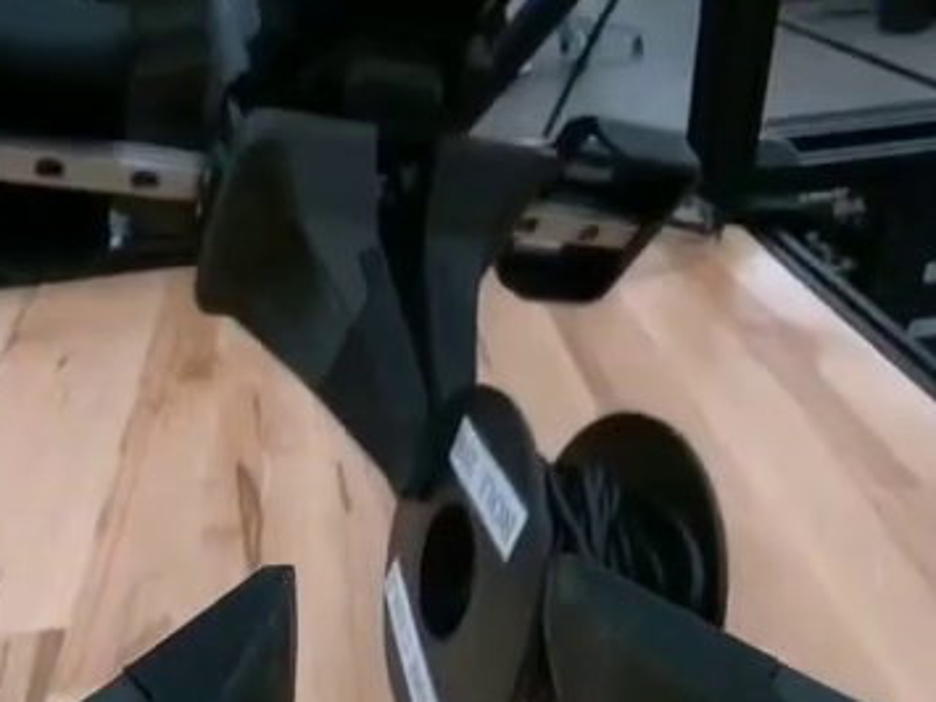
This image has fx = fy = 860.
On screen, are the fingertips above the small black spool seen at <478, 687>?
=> yes
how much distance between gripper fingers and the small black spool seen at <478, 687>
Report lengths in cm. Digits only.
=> 3.2
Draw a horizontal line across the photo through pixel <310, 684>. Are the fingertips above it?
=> yes
